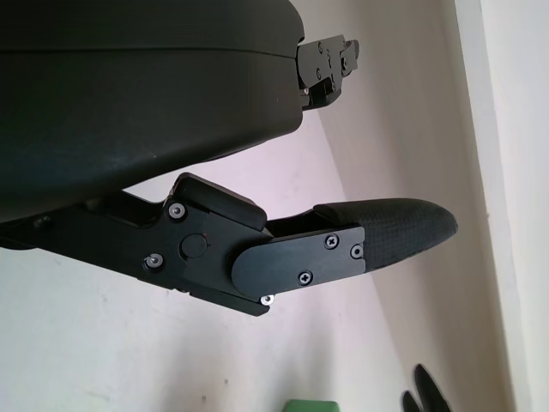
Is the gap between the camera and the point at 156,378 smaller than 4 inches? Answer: No.
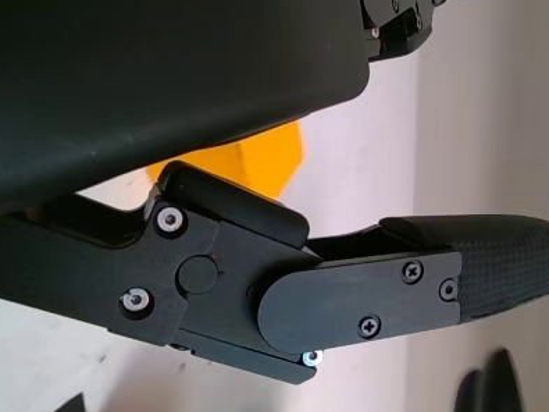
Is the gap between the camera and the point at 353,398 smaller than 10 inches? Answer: No.
